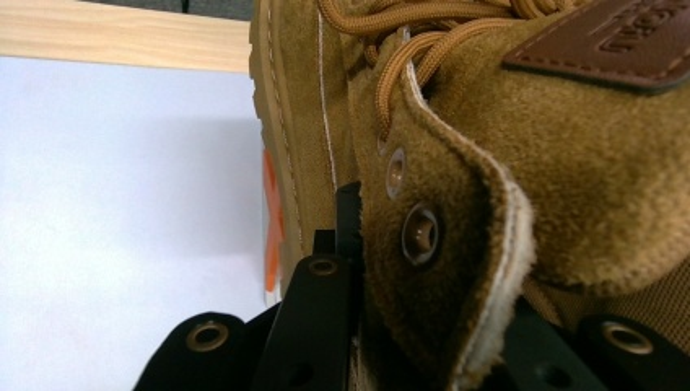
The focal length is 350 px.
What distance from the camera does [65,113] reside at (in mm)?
326

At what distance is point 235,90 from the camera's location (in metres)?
0.38

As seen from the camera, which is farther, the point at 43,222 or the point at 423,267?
the point at 43,222

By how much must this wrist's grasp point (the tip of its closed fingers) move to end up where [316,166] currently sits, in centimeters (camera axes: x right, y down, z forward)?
(-2.0, -1.8, 1.3)

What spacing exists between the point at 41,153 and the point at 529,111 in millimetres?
400

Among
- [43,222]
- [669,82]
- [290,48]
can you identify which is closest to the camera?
[669,82]

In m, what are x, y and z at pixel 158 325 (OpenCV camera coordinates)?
(-0.177, 0.123, 0.333)

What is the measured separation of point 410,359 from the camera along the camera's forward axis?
62 millimetres

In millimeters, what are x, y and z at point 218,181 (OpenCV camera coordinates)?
(-129, -14, 361)

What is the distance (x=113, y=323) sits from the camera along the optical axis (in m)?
0.32

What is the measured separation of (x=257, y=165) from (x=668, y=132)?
1.165 ft

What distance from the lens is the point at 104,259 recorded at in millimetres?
325

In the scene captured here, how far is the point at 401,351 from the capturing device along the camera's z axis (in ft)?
0.22

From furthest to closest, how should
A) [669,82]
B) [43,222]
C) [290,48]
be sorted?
1. [43,222]
2. [290,48]
3. [669,82]

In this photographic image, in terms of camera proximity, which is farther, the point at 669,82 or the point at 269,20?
the point at 269,20

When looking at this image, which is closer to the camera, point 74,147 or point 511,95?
point 511,95

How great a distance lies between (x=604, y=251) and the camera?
51mm

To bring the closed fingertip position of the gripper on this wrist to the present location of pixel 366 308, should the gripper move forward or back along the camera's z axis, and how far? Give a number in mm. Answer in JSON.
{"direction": "back", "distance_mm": 36}

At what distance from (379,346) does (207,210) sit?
0.32m

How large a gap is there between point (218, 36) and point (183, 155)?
0.14m

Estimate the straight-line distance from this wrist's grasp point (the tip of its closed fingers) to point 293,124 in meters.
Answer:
0.05

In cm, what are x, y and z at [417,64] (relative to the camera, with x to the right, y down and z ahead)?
(1.8, -3.2, 8.7)

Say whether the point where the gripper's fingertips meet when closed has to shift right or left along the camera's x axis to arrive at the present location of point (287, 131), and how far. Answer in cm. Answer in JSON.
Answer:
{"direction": "left", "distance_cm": 3.3}

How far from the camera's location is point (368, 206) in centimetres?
8.5

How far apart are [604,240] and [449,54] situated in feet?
0.18

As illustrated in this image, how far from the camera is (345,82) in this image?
0.11 meters

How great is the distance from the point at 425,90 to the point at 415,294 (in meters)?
0.05
